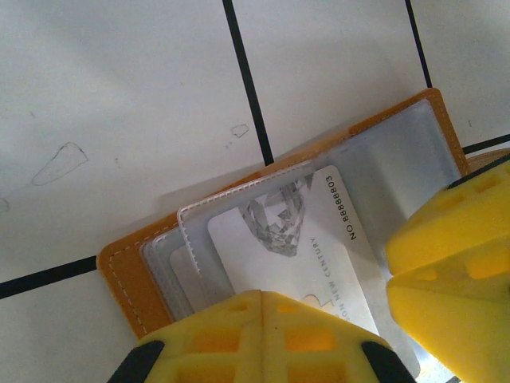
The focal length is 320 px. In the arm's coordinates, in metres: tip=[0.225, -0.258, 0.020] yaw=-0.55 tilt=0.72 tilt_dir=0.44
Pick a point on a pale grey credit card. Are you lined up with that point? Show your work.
Pale grey credit card: at (303, 240)
Spot straight below the gripper: (240, 299)
Error right in the picture ~ 0.017 m
Error up in the picture ~ 0.020 m
Picture right, in the arm's axes = (cos(yaw), sin(yaw)) = (cos(-0.55), sin(-0.55)) = (0.853, -0.523)
Picture up, in the arm's axes = (-sin(yaw), cos(yaw)) = (0.523, 0.853)
Move = error right * picture right + error up * picture up = 0.017 * (0.853, -0.523) + 0.020 * (0.523, 0.853) = (0.025, 0.008) m
Target = tip + move = (0.225, -0.258) + (0.025, 0.008) = (0.250, -0.250) m
Distance to move = sqrt(0.025**2 + 0.008**2) = 0.026 m
Lined up (within 0.02 m)? 0.026 >= 0.02, so no
